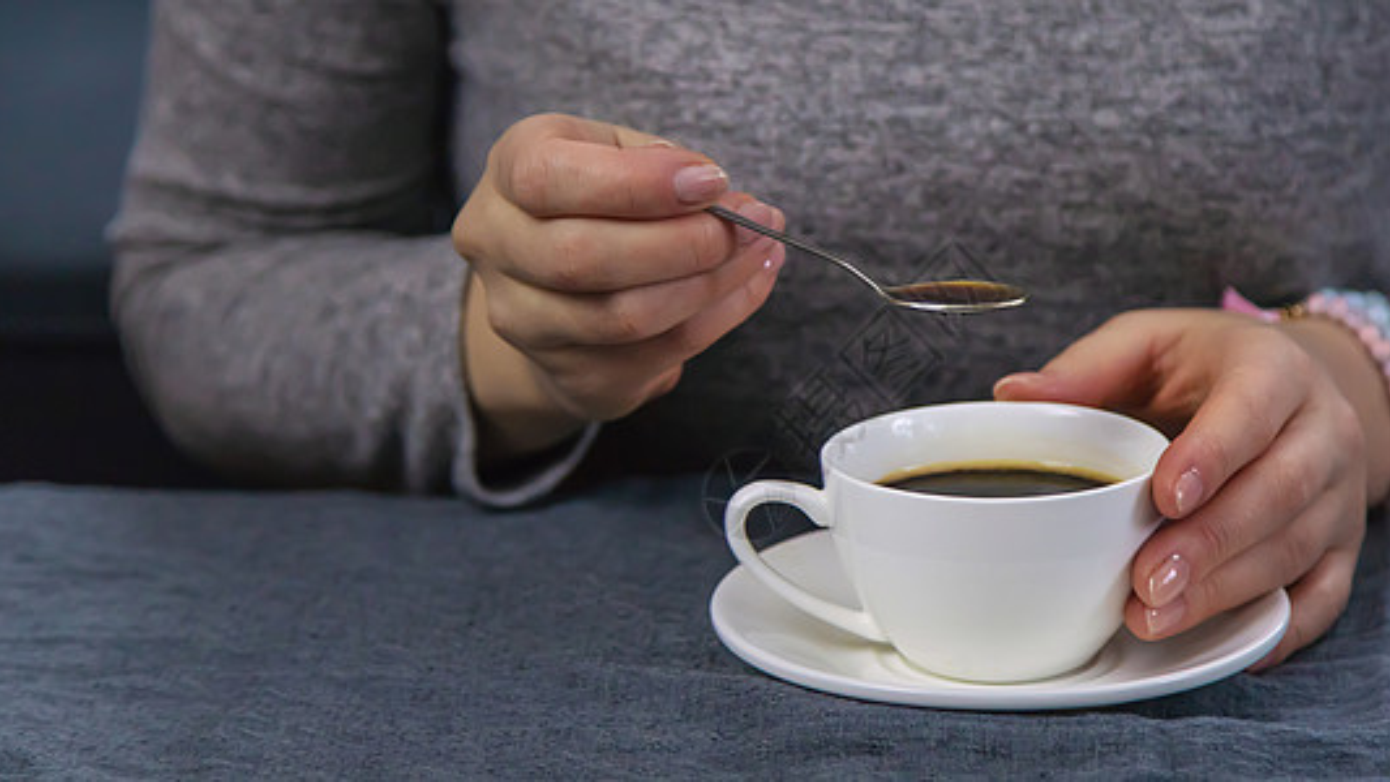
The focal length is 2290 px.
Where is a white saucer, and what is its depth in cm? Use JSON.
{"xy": [916, 686], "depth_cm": 54.5}
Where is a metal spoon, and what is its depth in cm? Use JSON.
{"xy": [911, 290], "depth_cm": 61.4}
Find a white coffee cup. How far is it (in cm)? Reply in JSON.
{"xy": [976, 548], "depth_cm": 53.5}
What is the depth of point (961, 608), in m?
0.543
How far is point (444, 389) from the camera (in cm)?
72.8
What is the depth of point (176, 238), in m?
0.819
